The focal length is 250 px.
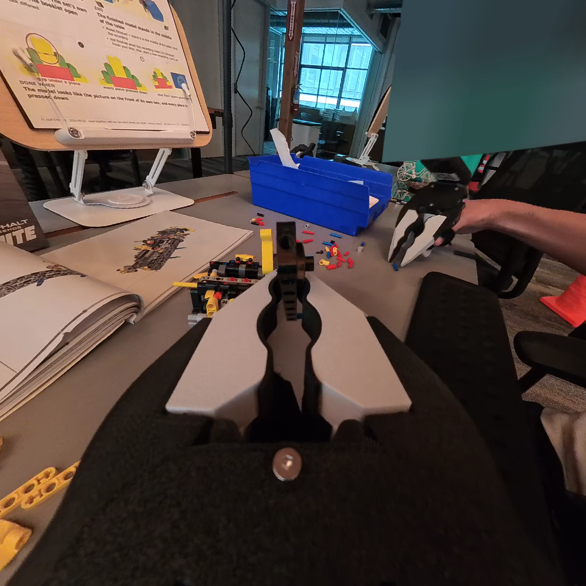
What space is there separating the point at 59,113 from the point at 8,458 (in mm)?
396

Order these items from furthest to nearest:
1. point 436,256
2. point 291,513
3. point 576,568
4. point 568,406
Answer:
1. point 568,406
2. point 436,256
3. point 576,568
4. point 291,513

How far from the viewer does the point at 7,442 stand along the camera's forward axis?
0.513 ft

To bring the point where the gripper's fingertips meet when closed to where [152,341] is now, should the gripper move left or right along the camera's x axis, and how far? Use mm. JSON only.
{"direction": "left", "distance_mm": 134}

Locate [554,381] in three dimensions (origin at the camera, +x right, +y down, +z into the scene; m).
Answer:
(1.226, 0.418, 1.155)

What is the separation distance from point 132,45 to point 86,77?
0.108 metres

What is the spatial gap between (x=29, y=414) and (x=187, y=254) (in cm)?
24.3

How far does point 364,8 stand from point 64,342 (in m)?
7.251

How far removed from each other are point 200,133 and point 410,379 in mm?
587

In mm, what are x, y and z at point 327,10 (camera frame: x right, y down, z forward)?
(606, -5029, 4377)

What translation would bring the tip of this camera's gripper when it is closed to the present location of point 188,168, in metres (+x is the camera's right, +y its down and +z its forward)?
(-1.530, -1.801, 3.436)

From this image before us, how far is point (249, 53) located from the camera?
14.996 ft

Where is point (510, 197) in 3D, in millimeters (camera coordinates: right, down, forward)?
(917, -402, 1036)

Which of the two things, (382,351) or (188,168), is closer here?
(382,351)

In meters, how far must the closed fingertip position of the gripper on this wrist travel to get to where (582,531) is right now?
0.249

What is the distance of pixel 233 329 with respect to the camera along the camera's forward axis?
0.089m

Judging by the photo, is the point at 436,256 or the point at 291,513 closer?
the point at 291,513

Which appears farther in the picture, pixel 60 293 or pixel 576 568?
pixel 60 293

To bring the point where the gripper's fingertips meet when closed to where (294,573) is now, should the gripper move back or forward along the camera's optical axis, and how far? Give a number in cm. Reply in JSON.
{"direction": "back", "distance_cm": 11.5}

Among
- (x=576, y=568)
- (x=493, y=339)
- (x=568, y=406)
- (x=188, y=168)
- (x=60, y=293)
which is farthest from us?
(x=188, y=168)

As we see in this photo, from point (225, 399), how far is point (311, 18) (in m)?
7.239

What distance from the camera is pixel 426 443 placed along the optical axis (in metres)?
0.057

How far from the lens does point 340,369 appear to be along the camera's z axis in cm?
7.4

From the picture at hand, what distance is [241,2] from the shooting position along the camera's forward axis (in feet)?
13.287

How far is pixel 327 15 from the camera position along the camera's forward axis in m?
4.628

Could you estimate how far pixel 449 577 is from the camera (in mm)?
37

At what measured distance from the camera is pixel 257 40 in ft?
15.067
